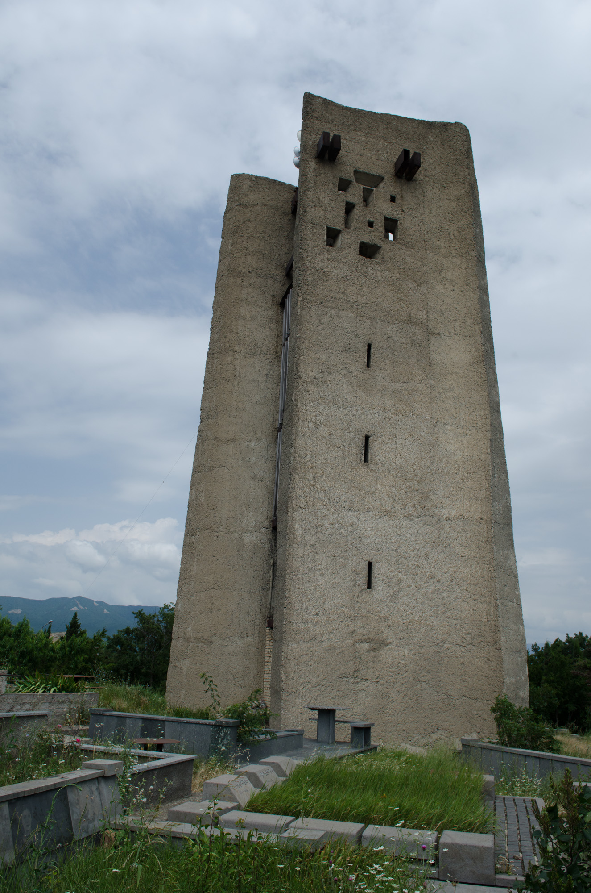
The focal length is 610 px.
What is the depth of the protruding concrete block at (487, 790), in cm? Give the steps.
Edge pixels: (488, 774), (488, 801)
Actual size ≈ 26.4 cm
Size in the image = 801 − 774 = 27 px
Distance from the camera = focal length × actual size ÷ size in the image = 610 × 26.4 ÷ 27 = 596.4 cm
